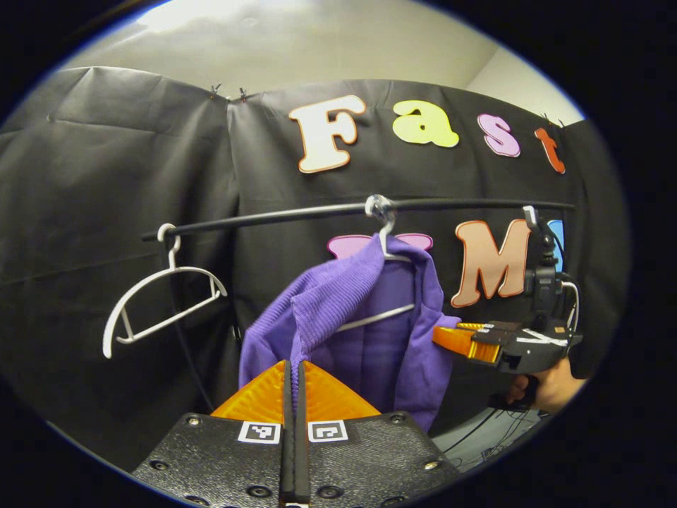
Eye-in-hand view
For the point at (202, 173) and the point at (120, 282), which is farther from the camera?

The point at (202, 173)

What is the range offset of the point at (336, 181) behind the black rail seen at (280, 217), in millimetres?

350 millimetres

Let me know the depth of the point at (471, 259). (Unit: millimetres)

598 millimetres

